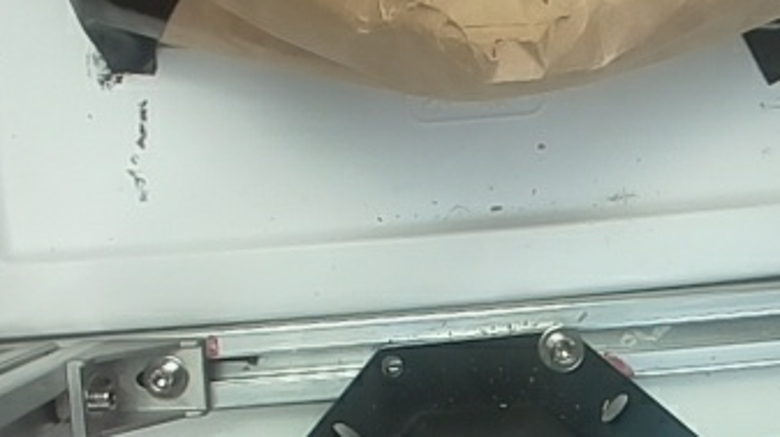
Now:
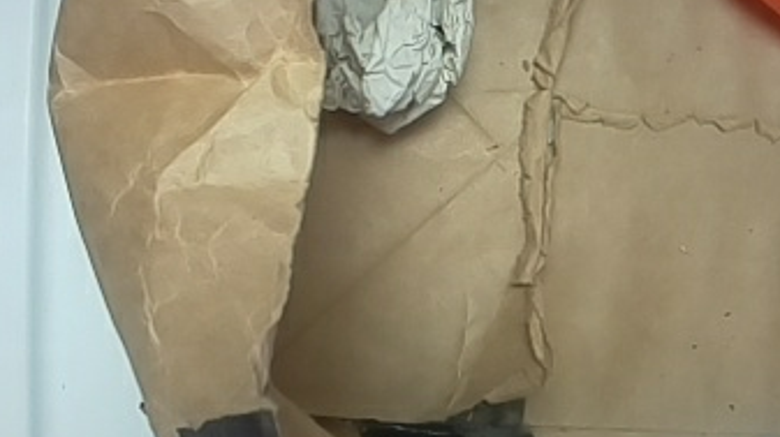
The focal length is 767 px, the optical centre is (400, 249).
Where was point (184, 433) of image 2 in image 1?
out of view
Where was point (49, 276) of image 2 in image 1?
out of view
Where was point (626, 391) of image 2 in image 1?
out of view
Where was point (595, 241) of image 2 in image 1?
out of view
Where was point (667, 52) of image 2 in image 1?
out of view
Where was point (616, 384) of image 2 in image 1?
out of view
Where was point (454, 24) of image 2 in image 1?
out of view
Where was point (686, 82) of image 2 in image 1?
out of view
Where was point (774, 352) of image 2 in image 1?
out of view
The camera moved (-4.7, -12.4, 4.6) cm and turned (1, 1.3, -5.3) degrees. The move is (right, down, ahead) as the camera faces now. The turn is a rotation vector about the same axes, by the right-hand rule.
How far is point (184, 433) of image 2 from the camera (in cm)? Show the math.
Same point in image 1: out of view, so can't triangulate
Depth by eye ≈ 10.7 cm
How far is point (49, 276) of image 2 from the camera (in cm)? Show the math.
Same point in image 1: out of view, so can't triangulate
Depth by eye ≈ 23.3 cm
